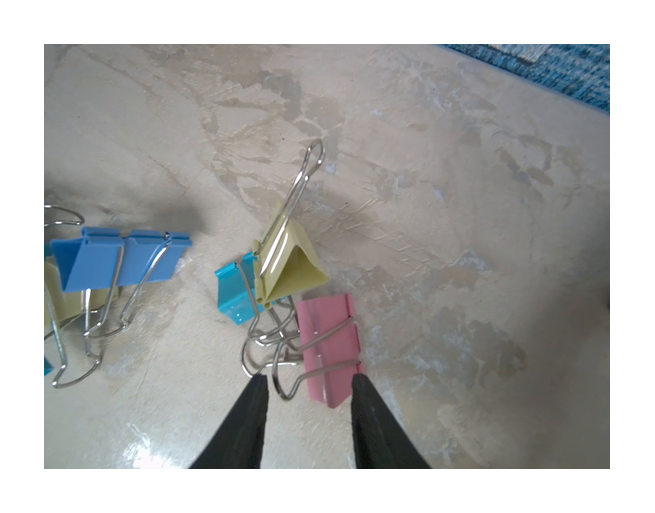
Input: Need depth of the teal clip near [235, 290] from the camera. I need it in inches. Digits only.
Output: 5.1
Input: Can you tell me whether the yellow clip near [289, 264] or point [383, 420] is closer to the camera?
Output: point [383, 420]
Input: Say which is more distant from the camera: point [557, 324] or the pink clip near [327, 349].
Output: point [557, 324]
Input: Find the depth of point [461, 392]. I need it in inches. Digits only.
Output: 6.0
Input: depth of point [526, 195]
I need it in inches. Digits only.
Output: 7.1
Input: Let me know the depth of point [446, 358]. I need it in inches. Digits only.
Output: 6.1
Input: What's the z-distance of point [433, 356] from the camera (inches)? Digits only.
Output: 6.1
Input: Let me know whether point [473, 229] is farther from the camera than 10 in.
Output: No
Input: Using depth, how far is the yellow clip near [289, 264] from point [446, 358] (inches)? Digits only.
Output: 4.5
